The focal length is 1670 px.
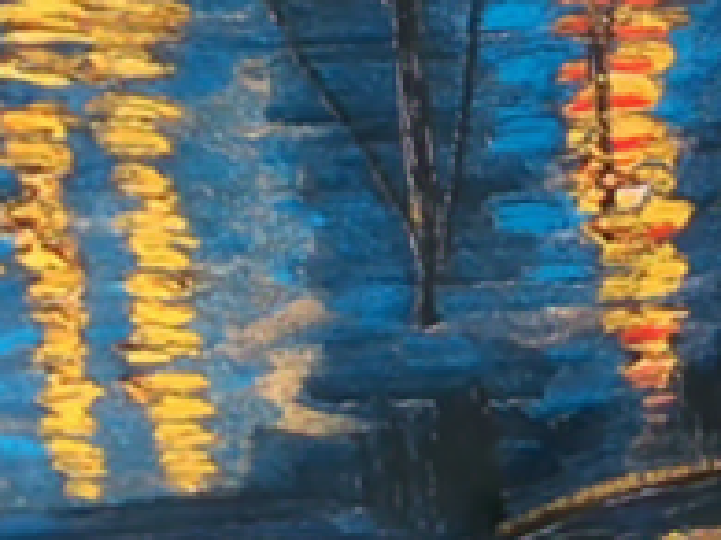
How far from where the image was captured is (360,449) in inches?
17.86

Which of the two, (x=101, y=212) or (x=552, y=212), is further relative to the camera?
(x=101, y=212)

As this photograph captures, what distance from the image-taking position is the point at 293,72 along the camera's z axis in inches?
17.44

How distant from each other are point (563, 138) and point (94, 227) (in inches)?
4.97

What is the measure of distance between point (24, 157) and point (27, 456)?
0.080m

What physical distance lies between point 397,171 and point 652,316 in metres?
0.077

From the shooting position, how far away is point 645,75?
0.420 metres

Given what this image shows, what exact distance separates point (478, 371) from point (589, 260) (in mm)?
42

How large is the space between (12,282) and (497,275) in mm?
128

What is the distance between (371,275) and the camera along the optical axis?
0.447 meters

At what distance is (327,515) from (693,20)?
6.42 inches

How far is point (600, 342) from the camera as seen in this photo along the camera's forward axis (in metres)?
0.436

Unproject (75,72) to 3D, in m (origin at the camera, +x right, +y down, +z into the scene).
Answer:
(-0.073, -0.052, 0.455)

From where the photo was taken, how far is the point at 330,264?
0.449 m

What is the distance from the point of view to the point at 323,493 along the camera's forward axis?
1.501ft

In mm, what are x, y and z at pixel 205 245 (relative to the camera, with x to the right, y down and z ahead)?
(-40, -7, 455)

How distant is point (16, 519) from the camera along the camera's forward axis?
1.562 feet

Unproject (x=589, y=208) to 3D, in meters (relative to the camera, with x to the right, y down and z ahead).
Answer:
(0.058, -0.015, 0.429)

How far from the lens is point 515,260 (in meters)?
0.437
